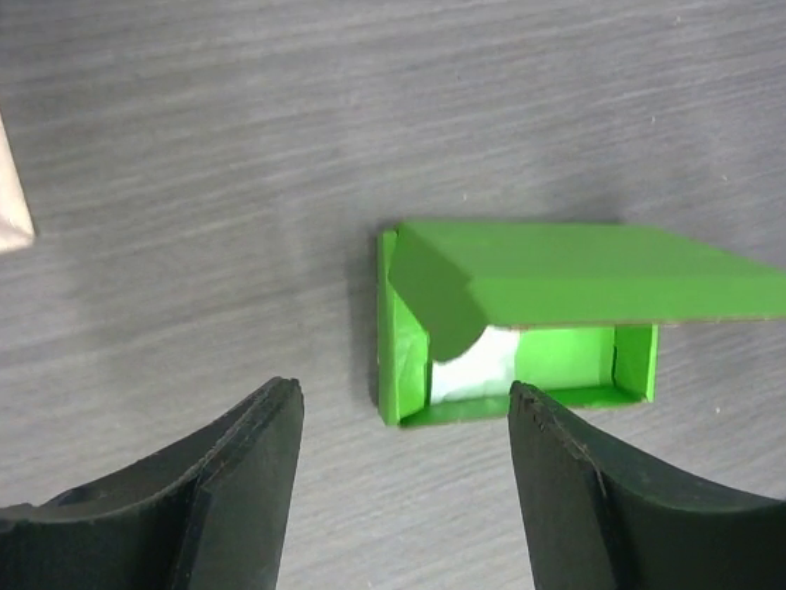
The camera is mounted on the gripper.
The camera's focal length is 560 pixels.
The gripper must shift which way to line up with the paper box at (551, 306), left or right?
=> right
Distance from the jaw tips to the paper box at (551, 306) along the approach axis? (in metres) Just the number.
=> 0.013
